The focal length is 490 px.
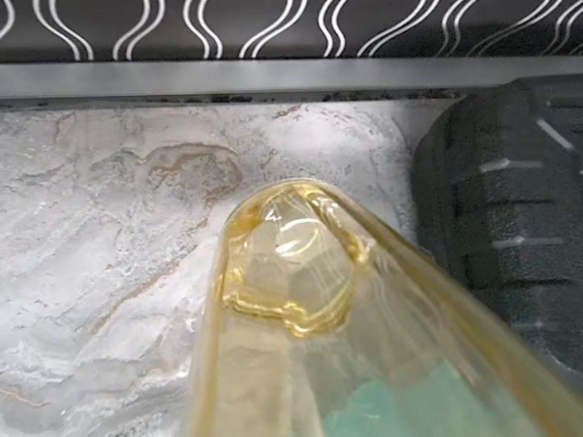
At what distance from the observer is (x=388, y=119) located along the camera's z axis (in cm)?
31.2

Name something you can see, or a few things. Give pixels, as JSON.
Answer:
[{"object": "amber glass", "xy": [366, 427]}]

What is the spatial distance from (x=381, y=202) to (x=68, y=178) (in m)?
0.18

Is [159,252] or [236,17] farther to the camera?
[236,17]

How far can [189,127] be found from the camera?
27.0cm

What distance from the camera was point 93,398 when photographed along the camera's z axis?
224mm

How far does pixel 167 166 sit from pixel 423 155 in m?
0.14

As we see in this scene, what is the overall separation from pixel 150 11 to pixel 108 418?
201 millimetres

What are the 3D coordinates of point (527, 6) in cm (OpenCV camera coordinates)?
(14.0, -12.4, 33.8)

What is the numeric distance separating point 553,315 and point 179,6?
0.736 feet

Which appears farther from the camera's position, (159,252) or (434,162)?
(434,162)

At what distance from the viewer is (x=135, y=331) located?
0.777 ft

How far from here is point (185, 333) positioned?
0.804 ft

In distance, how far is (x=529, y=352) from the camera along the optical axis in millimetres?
241

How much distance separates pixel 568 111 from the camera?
26.2cm

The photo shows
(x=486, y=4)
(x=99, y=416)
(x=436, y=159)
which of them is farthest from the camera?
(x=486, y=4)

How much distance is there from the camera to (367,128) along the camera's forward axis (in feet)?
1.00

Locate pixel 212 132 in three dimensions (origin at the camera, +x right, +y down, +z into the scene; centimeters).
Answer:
(-4.6, -4.6, 27.4)
